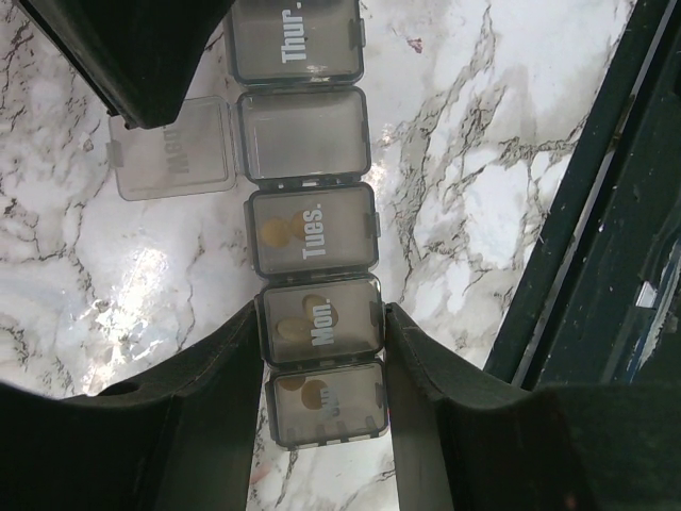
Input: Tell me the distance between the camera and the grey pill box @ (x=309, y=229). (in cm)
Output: 12.5 cm
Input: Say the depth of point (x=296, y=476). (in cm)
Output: 19.7 cm
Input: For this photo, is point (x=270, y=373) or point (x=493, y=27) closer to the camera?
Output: point (x=270, y=373)
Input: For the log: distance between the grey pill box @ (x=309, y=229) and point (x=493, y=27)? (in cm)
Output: 16.9 cm
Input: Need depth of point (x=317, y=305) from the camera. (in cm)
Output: 13.0 cm
